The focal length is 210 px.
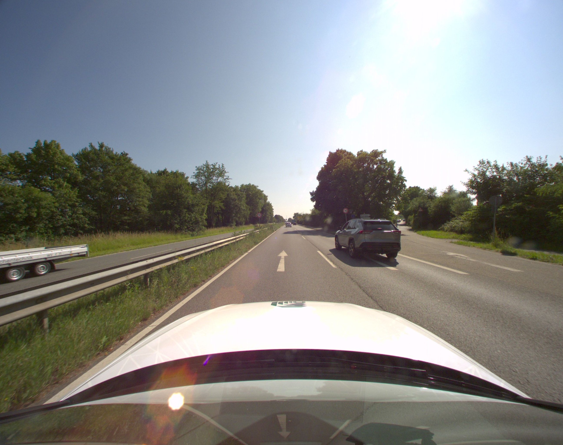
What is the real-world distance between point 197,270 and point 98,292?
8.02 feet

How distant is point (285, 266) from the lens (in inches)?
292

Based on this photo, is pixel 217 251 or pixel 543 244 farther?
pixel 543 244

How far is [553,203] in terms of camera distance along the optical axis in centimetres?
1308

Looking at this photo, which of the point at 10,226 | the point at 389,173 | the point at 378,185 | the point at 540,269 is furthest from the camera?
the point at 378,185

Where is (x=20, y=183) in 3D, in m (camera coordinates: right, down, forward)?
(-28.77, -4.00, 22.88)

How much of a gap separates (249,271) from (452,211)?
36174 millimetres

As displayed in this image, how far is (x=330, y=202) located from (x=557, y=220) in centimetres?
2851

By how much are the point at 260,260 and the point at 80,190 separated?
30.6m

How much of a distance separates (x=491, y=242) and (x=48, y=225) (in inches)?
1482

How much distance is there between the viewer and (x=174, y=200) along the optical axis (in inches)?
1259

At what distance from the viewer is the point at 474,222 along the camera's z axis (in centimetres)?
1790

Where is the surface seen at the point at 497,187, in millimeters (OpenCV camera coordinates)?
(16982, -2666, 16906)

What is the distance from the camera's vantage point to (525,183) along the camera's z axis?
626 inches

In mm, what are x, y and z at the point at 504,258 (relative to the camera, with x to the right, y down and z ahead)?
(9266, 1564, 8910)

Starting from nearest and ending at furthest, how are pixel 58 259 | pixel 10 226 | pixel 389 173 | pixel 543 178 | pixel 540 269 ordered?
pixel 540 269
pixel 58 259
pixel 543 178
pixel 10 226
pixel 389 173

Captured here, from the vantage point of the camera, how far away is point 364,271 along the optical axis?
21.2 feet

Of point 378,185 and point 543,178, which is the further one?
point 378,185

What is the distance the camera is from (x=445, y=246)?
42.9 ft

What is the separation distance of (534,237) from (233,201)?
171 feet

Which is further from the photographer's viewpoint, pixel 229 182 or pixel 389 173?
pixel 229 182

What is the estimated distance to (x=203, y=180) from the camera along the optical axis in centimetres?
4287

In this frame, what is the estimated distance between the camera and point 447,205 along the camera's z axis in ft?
108
